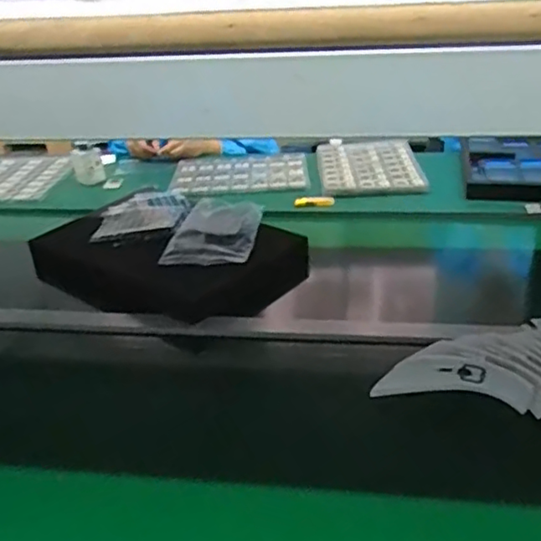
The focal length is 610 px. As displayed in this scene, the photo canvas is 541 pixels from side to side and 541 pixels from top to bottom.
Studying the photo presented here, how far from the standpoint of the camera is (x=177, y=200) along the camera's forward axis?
1.251m

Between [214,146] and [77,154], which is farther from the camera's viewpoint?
[214,146]

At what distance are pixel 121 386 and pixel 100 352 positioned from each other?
2.37 inches

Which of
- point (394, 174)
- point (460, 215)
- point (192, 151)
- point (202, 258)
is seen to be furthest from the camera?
point (192, 151)

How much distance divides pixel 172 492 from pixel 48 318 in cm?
42.7

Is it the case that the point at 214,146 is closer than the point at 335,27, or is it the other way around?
the point at 335,27

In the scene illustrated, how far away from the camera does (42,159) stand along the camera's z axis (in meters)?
1.600

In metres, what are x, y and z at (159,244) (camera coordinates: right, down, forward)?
(-0.196, -0.045, 1.087)

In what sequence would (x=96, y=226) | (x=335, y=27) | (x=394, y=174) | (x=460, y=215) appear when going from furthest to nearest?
(x=394, y=174) → (x=460, y=215) → (x=96, y=226) → (x=335, y=27)

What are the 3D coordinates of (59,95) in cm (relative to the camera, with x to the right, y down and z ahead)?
(-11.6, -9.6, 34.3)

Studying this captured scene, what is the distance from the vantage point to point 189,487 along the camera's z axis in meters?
0.639

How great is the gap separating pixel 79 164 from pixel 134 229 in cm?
45.6

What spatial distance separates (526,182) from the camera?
4.416 feet

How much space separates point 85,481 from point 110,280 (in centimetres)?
46.9

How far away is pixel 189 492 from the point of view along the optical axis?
0.632 m

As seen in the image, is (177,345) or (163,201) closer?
(177,345)

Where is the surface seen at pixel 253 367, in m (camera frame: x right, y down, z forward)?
(-0.025, 0.141, 0.879)

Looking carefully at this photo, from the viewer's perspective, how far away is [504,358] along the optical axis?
2.410 ft

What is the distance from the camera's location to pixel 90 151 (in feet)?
4.952

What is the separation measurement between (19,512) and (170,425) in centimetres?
27.4

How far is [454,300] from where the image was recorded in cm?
264.1

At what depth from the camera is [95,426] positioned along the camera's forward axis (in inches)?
36.53

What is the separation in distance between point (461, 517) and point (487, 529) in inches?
1.01
